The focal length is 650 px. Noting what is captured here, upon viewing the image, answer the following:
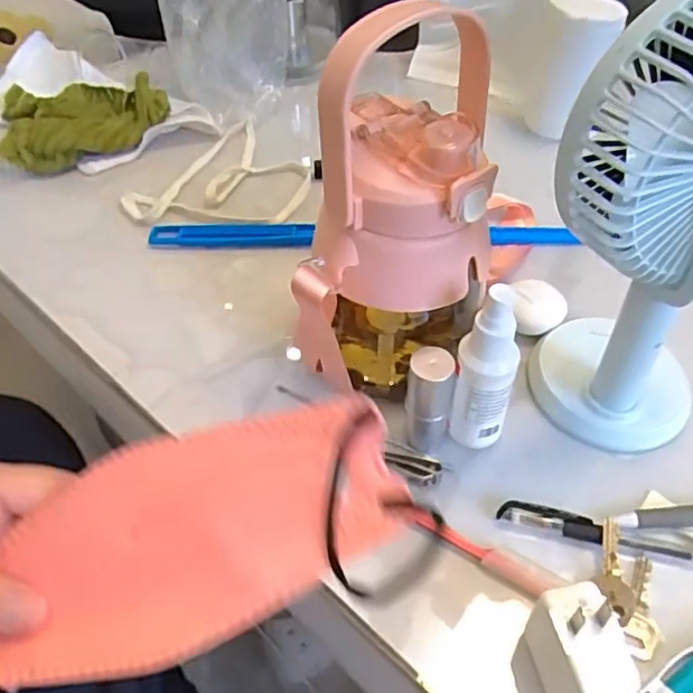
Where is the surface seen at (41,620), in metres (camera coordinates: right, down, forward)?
(-0.112, 0.101, 0.260)

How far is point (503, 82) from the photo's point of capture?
0.671 metres

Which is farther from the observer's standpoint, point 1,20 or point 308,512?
point 1,20

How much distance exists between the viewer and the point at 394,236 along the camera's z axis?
1.076ft

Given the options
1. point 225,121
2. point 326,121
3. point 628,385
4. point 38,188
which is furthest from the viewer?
point 225,121

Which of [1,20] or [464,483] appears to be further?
[1,20]

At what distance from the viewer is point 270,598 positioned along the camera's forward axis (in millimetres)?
234

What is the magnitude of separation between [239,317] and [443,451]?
7.07 inches

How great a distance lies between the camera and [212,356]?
450 millimetres

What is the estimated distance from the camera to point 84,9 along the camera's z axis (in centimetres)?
118.2

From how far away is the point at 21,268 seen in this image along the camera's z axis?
51.2 centimetres

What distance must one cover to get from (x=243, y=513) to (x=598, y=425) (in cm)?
24.0

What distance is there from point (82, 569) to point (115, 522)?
21 millimetres

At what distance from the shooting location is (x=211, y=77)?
66.1cm

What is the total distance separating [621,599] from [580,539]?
36mm

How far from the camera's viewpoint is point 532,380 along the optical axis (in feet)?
1.389

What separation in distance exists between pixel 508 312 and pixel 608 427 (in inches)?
4.73

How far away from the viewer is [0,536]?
0.279m

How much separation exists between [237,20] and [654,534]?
1.998 feet

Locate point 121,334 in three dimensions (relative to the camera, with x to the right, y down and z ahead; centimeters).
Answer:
(-15.5, -1.0, 46.6)

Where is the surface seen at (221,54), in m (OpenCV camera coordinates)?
(-0.130, -0.304, 0.665)

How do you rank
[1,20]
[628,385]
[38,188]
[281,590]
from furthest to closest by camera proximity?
[1,20]
[38,188]
[628,385]
[281,590]

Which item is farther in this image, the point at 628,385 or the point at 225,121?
the point at 225,121
